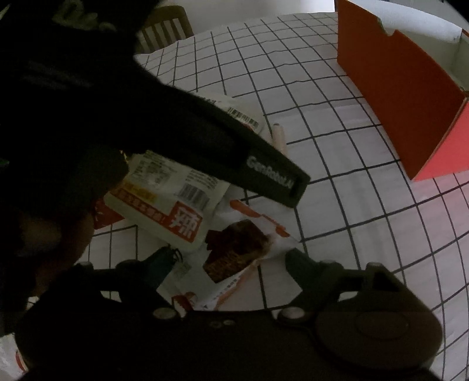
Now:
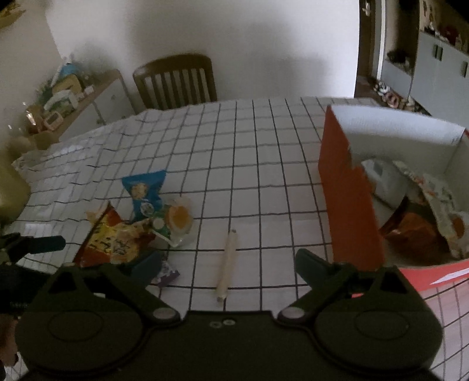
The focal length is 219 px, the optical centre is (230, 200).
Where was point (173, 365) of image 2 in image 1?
on the gripper
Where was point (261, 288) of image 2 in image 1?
[330, 177]
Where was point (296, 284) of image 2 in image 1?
[365, 167]
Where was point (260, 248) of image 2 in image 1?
[312, 137]
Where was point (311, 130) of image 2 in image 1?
[316, 36]
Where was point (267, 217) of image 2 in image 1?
[307, 108]
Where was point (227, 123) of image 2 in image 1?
[225, 43]
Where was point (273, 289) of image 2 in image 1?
[343, 176]
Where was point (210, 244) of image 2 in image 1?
hidden
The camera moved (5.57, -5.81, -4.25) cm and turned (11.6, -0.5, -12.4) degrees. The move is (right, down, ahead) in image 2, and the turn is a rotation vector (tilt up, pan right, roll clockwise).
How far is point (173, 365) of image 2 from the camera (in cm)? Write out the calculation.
In image 1: it moves with the camera, so can't triangulate
Depth: about 3.7 cm
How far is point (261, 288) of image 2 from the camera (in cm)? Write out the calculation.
In image 1: (330, 177)
Lens distortion: too large to triangulate
Depth: about 21.8 cm
